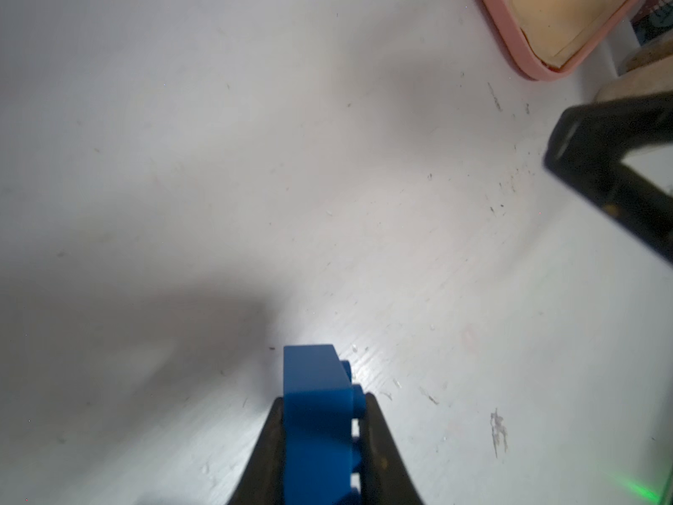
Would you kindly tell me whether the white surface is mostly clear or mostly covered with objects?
Mostly clear
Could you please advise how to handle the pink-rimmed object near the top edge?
Grip it gently by its rim and keep it level in case there is something inside.
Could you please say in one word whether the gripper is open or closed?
Closed
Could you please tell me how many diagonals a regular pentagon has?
Five diagonals
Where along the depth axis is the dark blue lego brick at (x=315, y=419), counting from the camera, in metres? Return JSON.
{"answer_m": 0.081}
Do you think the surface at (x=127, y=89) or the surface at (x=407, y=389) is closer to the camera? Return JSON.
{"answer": "surface at (x=127, y=89)"}
